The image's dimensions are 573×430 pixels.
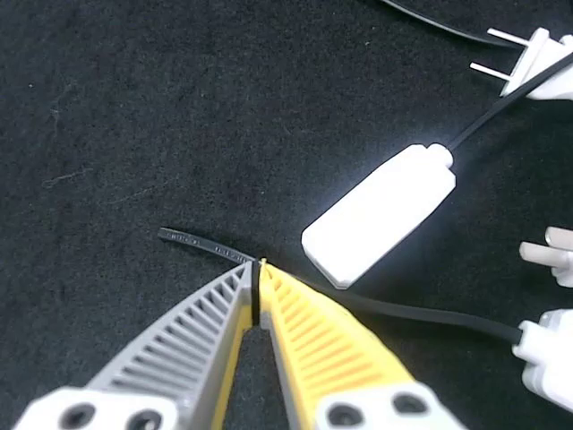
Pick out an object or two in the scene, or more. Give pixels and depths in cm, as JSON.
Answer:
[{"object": "thin black lead", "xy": [422, 313], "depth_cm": 14.0}]

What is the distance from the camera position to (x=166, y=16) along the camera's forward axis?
6.99 inches

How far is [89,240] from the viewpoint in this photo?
15.8cm

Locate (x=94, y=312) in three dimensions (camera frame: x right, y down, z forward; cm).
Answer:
(-6.8, 3.8, 15.2)

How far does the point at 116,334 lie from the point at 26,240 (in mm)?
53

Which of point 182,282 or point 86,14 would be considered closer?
point 182,282

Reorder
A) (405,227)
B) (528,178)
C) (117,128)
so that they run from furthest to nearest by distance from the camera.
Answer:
(117,128) → (528,178) → (405,227)

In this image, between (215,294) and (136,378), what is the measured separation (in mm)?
32

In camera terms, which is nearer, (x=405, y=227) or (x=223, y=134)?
(x=405, y=227)

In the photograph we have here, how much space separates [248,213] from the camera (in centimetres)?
15.4

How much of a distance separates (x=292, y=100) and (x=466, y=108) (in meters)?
0.066

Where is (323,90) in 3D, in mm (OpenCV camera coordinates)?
(19, -47, 163)

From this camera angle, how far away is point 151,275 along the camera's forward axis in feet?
0.500

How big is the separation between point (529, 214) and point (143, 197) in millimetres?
142

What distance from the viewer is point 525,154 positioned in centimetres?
14.9

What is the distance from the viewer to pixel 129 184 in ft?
0.530

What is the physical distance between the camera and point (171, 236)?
155 millimetres

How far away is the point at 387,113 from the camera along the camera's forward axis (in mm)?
158
